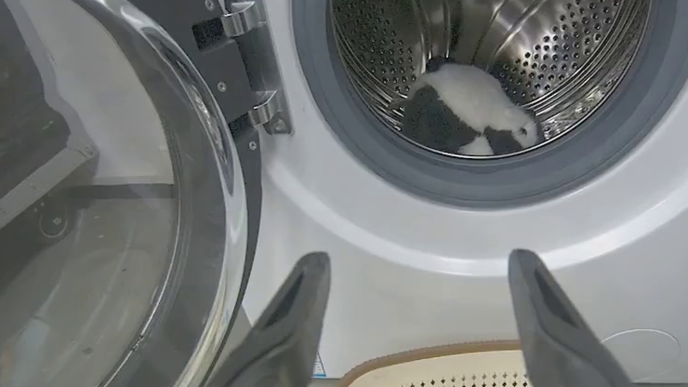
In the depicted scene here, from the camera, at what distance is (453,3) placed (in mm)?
713

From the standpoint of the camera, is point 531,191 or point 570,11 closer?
point 531,191

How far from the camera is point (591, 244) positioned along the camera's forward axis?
445mm

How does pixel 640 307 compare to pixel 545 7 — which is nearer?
pixel 640 307

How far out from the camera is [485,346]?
0.502 m

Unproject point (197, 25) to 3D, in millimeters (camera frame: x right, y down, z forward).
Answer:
(-105, -122, 364)

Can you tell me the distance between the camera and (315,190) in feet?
1.615

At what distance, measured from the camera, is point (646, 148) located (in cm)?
38.8

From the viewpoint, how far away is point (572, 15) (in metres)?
0.639

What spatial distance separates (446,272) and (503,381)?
167mm

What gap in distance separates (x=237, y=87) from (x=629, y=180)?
370 mm

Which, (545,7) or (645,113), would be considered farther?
(545,7)

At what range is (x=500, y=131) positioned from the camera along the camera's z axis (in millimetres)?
608

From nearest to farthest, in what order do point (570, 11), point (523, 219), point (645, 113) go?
point (645, 113) → point (523, 219) → point (570, 11)

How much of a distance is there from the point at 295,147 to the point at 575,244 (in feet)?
1.022

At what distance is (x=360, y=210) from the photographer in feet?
1.626

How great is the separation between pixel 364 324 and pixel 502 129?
0.321 metres

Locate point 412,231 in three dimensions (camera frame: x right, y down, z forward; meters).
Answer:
(0.075, 0.042, 0.494)

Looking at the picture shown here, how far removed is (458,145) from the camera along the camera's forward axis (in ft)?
2.037

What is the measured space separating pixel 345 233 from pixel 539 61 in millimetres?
424

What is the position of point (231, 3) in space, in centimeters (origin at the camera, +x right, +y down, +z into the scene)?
(-9.0, -15.4, 40.4)

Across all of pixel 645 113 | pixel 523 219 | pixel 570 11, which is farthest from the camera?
pixel 570 11

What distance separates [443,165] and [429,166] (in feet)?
0.061
